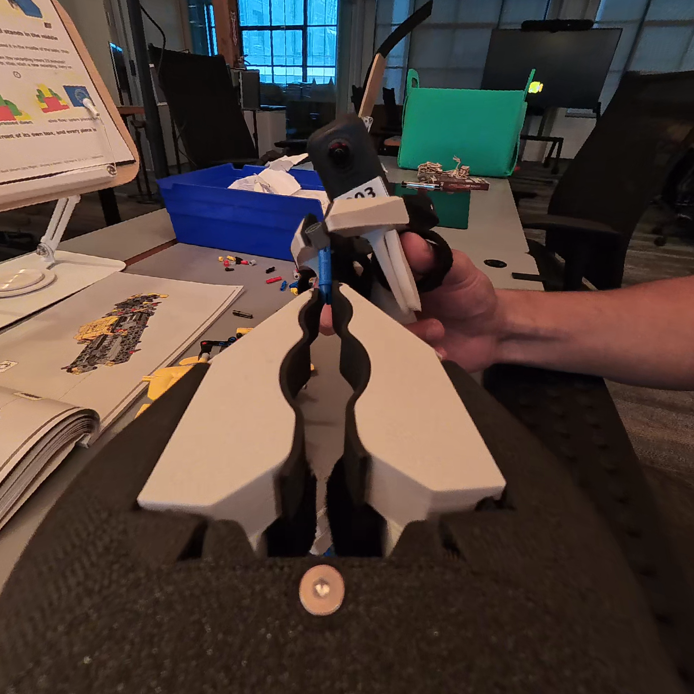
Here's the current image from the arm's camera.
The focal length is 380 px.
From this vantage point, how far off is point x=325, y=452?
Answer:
Close to 28 centimeters.
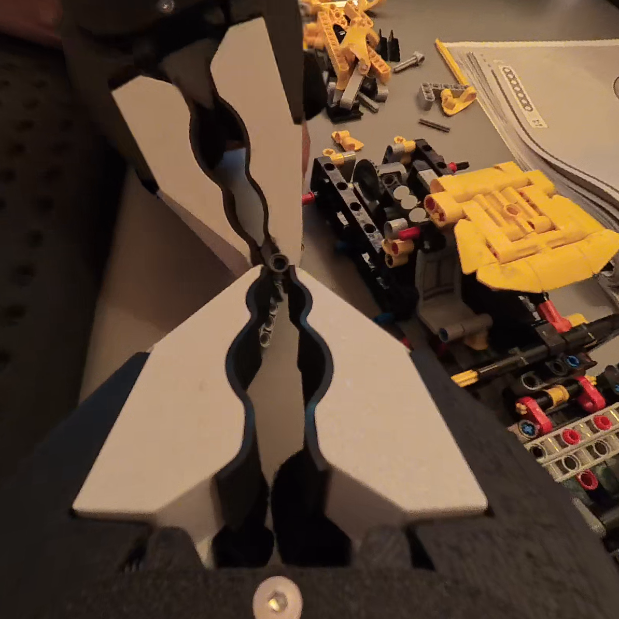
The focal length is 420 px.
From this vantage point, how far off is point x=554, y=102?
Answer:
Close to 34 centimeters.
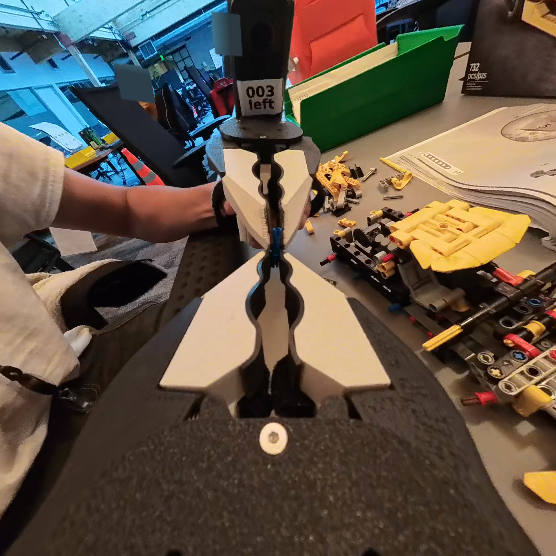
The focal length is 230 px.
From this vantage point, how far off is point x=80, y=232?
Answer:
Close to 220 centimeters.
